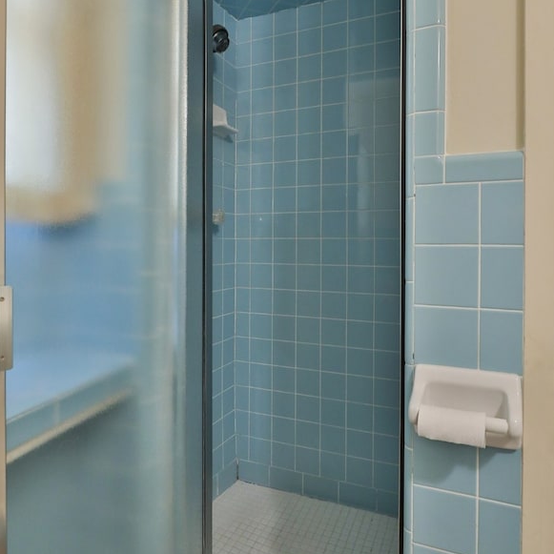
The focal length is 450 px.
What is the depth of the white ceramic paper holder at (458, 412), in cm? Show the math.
Endpoints: (407, 410), (523, 410)
Physical size ~ 23.4 cm
Size in pixels = 523 - 407 = 116 px
Depth = focal length * physical size / size in pixels = 450 * 23.4 / 116 = 90.8 cm
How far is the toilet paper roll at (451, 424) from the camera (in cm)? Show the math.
Endpoints: (416, 421), (485, 431)
Physical size ~ 13.4 cm
Size in pixels = sqrt((485 - 416)**2 + (431 - 421)**2) = 70 px
Depth = focal length * physical size / size in pixels = 450 * 13.4 / 70 = 86.1 cm
